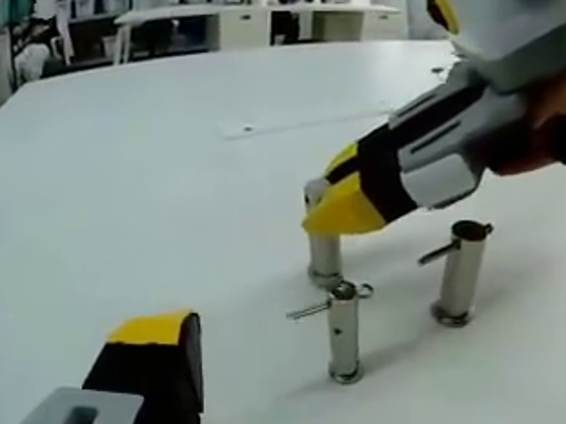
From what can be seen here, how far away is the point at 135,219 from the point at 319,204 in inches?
7.36

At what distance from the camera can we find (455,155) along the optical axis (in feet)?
0.51

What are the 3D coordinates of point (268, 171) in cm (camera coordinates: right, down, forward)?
(-1.5, -3.9, 38.6)

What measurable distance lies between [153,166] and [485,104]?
0.34 meters

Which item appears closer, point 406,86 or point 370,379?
point 370,379

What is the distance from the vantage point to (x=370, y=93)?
1.996 ft

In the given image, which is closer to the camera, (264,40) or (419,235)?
(419,235)

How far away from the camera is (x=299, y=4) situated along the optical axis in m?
3.10

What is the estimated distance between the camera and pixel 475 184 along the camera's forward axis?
0.16 meters

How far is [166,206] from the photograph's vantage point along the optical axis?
33.8 cm

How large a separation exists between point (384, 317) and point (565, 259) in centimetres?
15.2

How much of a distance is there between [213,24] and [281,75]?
2552 mm

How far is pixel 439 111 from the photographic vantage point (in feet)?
0.63

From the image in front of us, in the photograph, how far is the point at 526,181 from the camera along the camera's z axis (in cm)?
33.7

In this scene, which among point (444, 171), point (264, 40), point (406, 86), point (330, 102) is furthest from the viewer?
point (264, 40)

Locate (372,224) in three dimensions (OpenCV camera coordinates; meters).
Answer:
(0.045, 0.007, 0.195)

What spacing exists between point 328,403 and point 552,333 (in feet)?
0.45

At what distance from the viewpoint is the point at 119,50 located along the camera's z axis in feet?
9.21

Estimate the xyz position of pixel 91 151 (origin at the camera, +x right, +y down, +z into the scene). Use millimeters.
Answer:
(-248, -61, 444)

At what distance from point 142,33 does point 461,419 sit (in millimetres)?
4055

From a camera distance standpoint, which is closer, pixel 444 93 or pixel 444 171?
pixel 444 171

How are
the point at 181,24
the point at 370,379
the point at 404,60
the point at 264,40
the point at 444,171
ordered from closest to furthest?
1. the point at 444,171
2. the point at 370,379
3. the point at 404,60
4. the point at 264,40
5. the point at 181,24

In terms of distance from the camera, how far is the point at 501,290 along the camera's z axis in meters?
0.22
